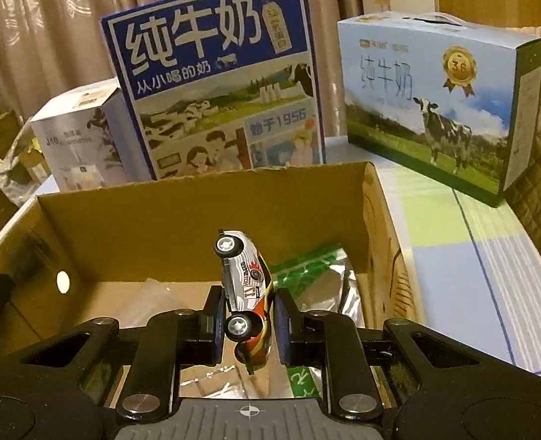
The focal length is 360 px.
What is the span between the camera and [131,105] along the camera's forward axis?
1.124 feet

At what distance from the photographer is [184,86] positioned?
0.356 m

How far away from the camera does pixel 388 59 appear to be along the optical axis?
0.438 meters

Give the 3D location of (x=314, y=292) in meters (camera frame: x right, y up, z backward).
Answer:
(0.037, -0.061, -0.305)

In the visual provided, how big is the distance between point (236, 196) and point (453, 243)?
24.4 centimetres

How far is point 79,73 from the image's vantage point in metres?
1.396

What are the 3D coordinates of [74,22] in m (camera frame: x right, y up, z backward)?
(-0.820, 0.836, -1.243)

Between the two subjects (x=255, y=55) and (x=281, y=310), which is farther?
(x=255, y=55)

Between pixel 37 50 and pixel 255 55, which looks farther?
pixel 37 50

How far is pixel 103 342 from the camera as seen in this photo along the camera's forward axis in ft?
0.250

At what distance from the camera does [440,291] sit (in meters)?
0.329

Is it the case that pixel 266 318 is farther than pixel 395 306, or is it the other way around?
pixel 395 306

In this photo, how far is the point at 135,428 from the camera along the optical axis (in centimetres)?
5.0

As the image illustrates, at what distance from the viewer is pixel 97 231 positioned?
1.146 ft

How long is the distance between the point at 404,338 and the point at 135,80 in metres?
0.343

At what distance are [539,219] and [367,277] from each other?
19.21 inches

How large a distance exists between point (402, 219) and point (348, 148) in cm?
19.3

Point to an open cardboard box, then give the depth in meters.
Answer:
[201,213], 0.327 meters
